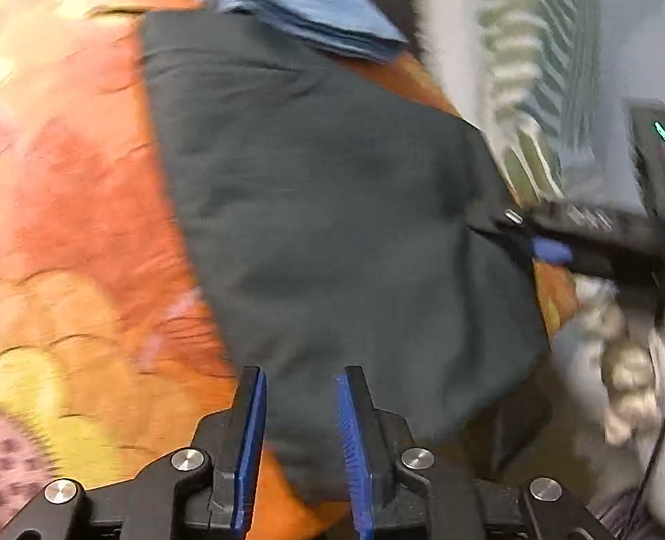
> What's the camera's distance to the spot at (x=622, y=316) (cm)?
20.8 cm
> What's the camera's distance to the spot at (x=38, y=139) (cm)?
15.5 cm
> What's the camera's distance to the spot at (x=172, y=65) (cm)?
19.8 cm
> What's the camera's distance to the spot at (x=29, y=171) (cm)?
14.6 cm
